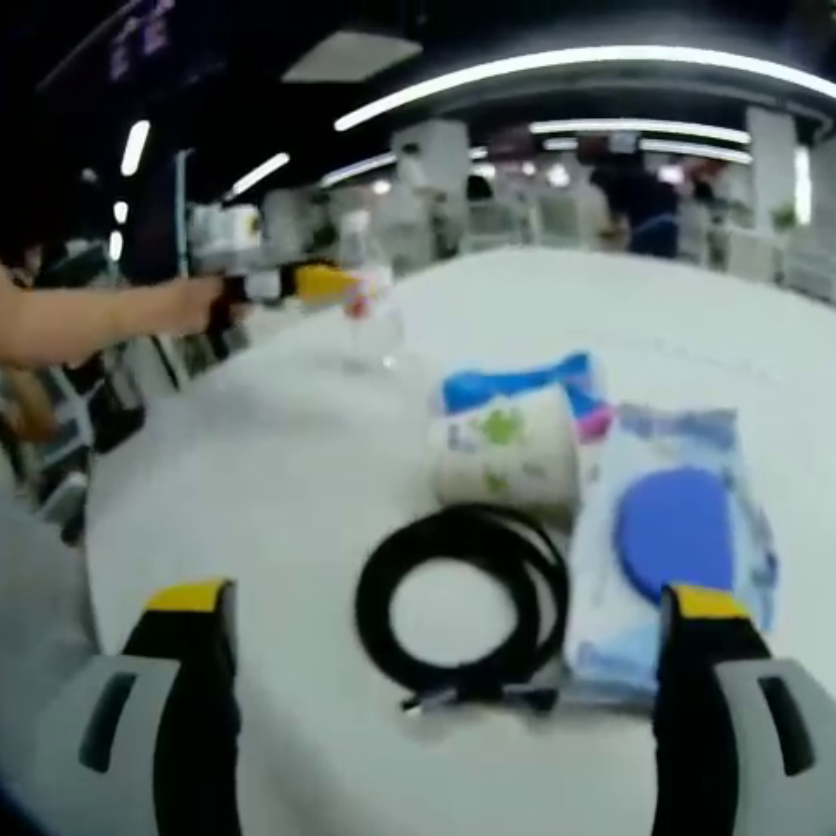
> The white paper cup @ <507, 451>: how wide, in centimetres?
roughly 7.8 cm
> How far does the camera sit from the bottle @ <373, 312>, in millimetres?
roughly 376 mm
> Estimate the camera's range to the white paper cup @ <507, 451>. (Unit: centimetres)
roughly 19.0 cm
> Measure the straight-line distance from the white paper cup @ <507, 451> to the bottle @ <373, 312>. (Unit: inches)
roughly 9.9 in
